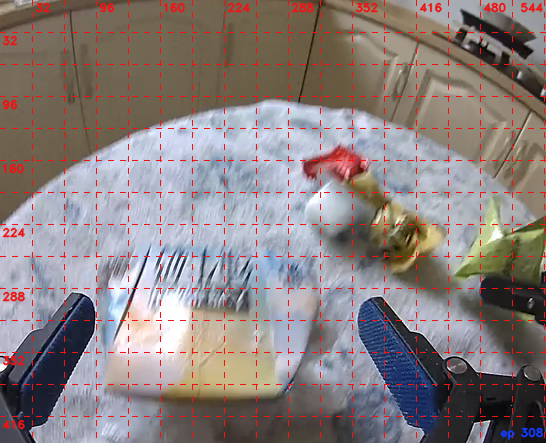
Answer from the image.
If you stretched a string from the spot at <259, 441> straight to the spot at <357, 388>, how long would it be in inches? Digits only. 2
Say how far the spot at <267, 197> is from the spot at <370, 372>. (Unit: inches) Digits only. 5
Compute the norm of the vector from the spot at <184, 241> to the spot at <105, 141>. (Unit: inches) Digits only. 27
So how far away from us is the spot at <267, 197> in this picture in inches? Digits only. 8
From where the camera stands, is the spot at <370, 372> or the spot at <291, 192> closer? spot at <370, 372>
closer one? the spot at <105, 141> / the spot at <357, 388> spot at <357, 388>
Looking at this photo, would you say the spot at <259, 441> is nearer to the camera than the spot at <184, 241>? yes
